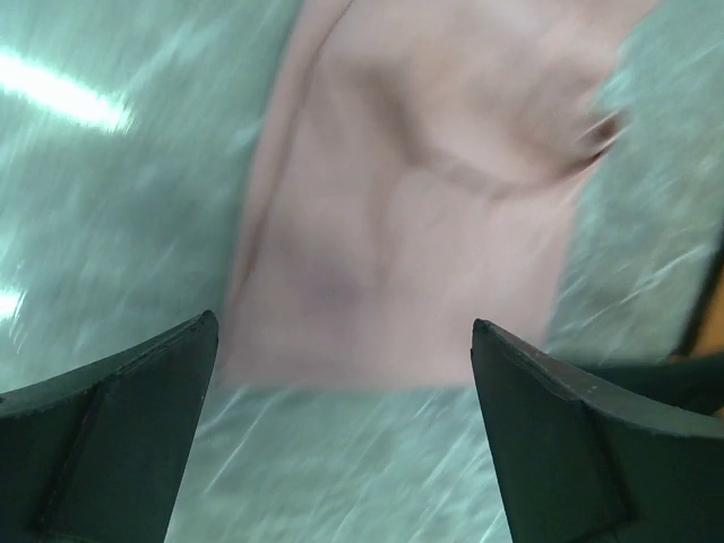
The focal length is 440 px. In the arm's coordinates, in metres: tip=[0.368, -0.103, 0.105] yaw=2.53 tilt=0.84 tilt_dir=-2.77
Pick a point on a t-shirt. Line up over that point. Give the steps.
T-shirt: pixel (419, 216)
Spot straight below the gripper: (255, 275)
Gap right in the image ≈ 0.101 m
Gap up in the image ≈ 0.026 m
Image right, in the arm's axes = (cos(yaw), sin(yaw)) = (cos(2.53), sin(2.53)) = (-0.819, 0.574)
Image up, in the arm's axes = (-sin(yaw), cos(yaw)) = (-0.574, -0.819)
Move = gap right × image right + gap up × image up = 0.101 × (-0.819, 0.574) + 0.026 × (-0.574, -0.819) = (-0.098, 0.037) m
Target = tip + move = (0.368, -0.103) + (-0.098, 0.037) = (0.270, -0.066) m
Distance to move = √((-0.098)² + 0.037²) = 0.105 m
Lined up already (within 0.02 m)? 0.105 ≥ 0.02, so no
